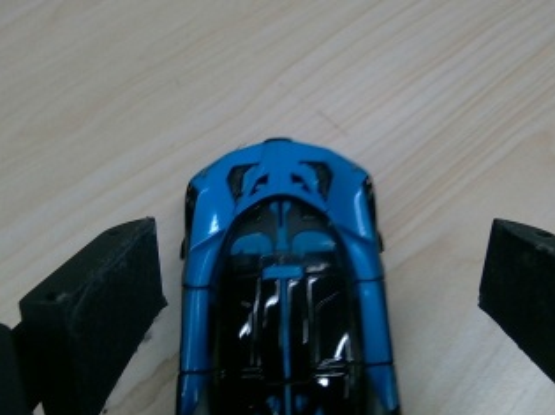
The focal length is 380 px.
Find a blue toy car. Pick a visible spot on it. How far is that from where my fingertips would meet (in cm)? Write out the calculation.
Where the fingertips would meet: at (319, 236), depth ≈ 11.4 cm
Blue toy car: at (288, 359), depth ≈ 10.2 cm
Ahead = object depth - fingertip depth = 10.2 - 11.4 = -1.2 cm
Right of the fingertips ≈ -0.9 cm
Down from the fingertips ≈ 3.2 cm
Straight-line distance = √(ahead² + right² + down²) = √((-1.2)² + (-0.9)² + 3.2²) = 3.5 cm
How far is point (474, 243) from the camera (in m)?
0.150
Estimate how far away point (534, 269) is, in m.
0.080
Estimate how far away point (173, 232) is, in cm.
15.6
